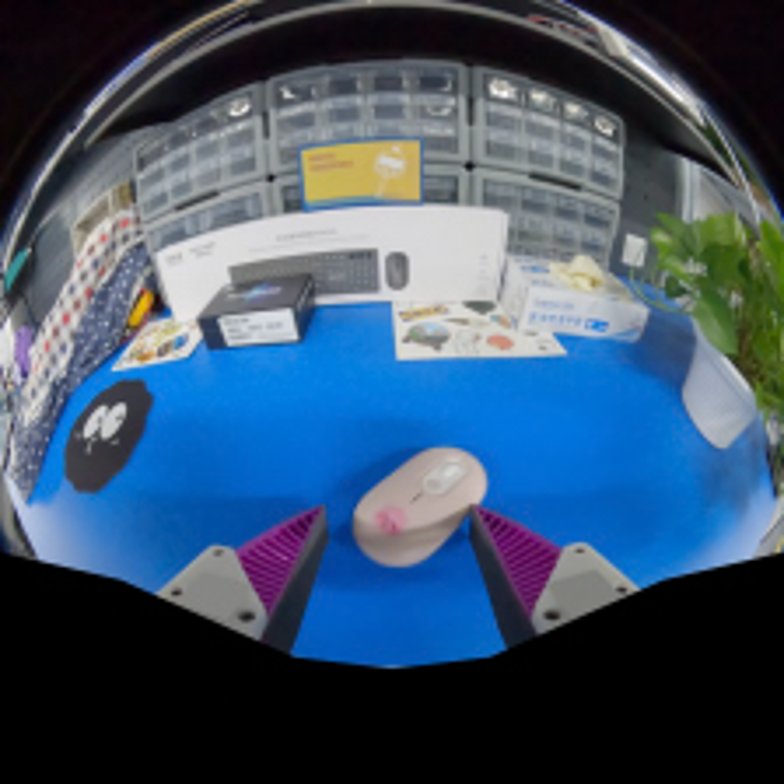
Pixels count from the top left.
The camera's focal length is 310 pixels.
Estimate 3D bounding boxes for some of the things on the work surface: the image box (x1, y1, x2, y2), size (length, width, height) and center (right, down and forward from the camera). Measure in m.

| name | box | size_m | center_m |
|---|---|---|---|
| pink computer mouse | [354, 448, 486, 567] | [0.098, 0.054, 0.034] | [0.020, 0.076, 0.193] |

